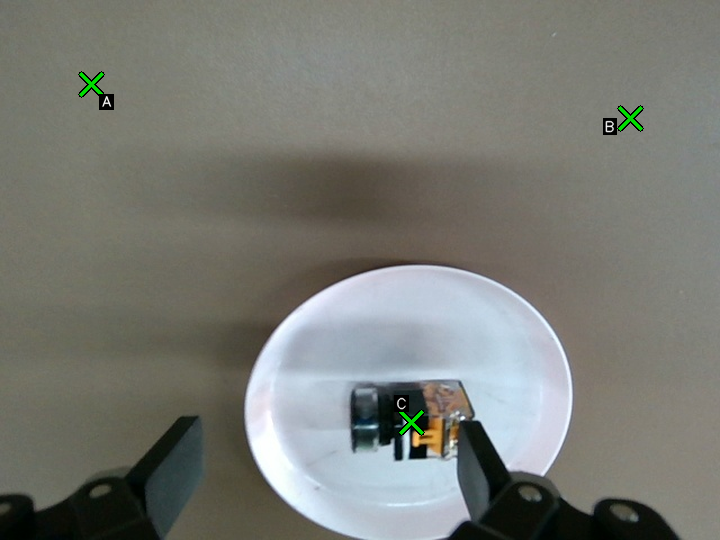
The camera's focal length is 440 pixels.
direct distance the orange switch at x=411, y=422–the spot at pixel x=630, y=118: 0.192 m
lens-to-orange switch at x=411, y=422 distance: 0.230 m
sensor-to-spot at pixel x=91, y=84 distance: 0.204 m
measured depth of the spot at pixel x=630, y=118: 0.219 m
